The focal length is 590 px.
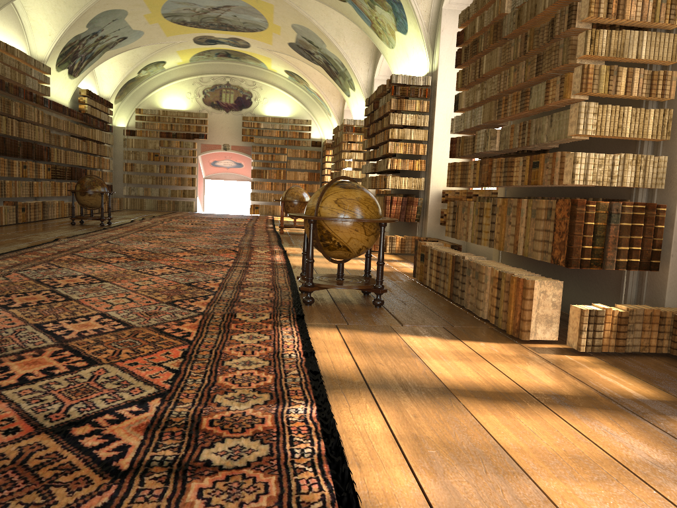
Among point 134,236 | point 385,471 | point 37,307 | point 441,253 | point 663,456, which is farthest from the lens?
point 134,236

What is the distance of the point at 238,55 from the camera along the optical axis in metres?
27.5

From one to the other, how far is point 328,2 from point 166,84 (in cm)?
1483

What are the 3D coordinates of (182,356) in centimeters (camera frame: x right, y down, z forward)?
(-111, 64, 418)

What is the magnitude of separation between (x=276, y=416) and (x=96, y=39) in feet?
69.6

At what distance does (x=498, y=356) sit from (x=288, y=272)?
4.60 metres

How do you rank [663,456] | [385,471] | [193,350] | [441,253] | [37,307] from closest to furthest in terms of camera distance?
[385,471] → [663,456] → [193,350] → [37,307] → [441,253]

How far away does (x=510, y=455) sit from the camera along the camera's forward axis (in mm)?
2877

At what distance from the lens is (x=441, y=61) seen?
1254cm

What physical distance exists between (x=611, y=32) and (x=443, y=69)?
8.02 m

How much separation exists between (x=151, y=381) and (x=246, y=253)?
7.65m

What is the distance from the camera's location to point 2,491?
2255mm

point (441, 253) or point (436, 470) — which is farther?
point (441, 253)

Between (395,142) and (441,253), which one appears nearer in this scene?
(441,253)

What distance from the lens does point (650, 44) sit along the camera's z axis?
491 centimetres

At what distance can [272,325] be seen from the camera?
17.4 ft

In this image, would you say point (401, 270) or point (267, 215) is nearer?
point (401, 270)

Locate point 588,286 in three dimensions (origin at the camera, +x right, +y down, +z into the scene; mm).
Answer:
(2690, 226, 6301)

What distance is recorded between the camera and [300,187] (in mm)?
17651

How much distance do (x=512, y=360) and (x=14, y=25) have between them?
1891 cm

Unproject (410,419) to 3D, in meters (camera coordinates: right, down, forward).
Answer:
(0.41, 0.86, 3.28)

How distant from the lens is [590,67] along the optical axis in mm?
4876

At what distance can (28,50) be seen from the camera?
18692 millimetres
